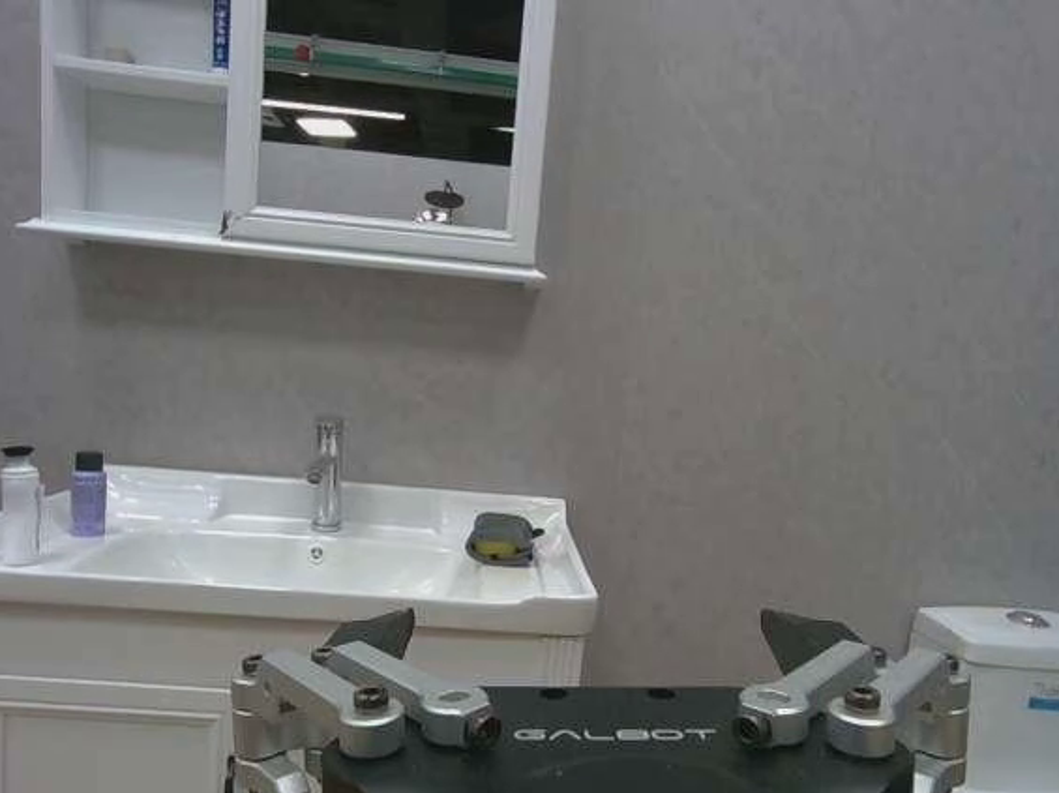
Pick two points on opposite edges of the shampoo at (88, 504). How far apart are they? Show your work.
Physical size ≈ 12.6 cm
Endpoints: (88, 452), (88, 537)
Apparent size = 537 − 452 = 85 px
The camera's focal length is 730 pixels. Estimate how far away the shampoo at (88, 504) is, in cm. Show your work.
Depth = focal length × physical size / apparent size = 730 × 12.6 / 85 = 108.2 cm
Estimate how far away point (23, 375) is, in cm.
123.7
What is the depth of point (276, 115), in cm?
112.1
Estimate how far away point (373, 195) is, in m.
1.16
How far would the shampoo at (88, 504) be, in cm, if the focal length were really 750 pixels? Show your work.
Depth = focal length × physical size / apparent size = 750 × 12.6 / 85 = 111.2 cm
